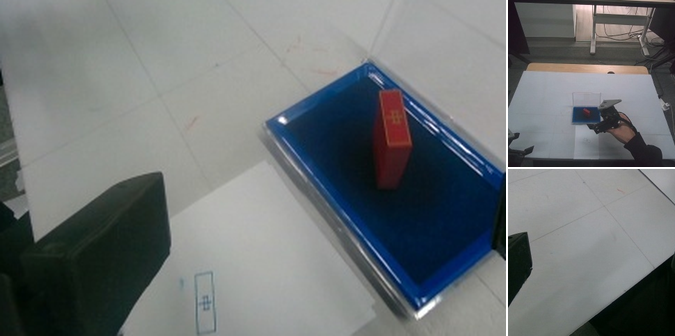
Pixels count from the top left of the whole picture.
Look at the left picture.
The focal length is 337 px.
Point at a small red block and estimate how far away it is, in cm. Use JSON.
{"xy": [392, 137], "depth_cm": 14.5}
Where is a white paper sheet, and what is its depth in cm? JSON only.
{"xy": [251, 273], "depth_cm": 17.9}
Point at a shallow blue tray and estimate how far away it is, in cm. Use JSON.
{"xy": [343, 212], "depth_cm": 17.5}
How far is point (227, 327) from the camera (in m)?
0.17
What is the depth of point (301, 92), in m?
0.24
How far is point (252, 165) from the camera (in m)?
0.21
